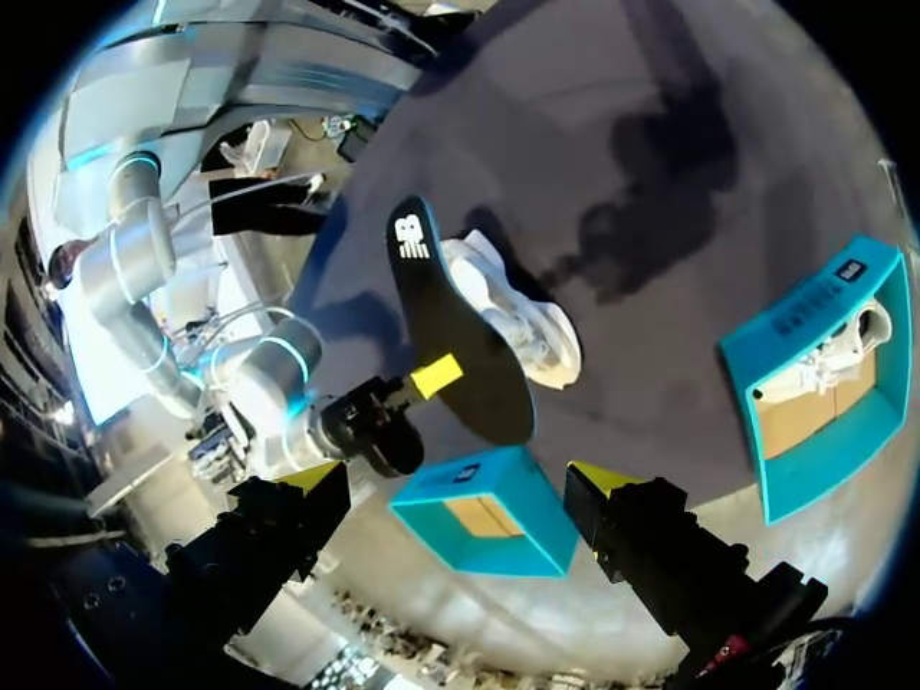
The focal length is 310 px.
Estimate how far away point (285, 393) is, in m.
0.373
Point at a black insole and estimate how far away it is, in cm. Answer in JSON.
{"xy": [490, 398], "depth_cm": 26.4}
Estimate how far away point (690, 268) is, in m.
0.312
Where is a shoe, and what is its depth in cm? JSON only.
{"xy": [535, 329], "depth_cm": 39.8}
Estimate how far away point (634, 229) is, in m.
0.337
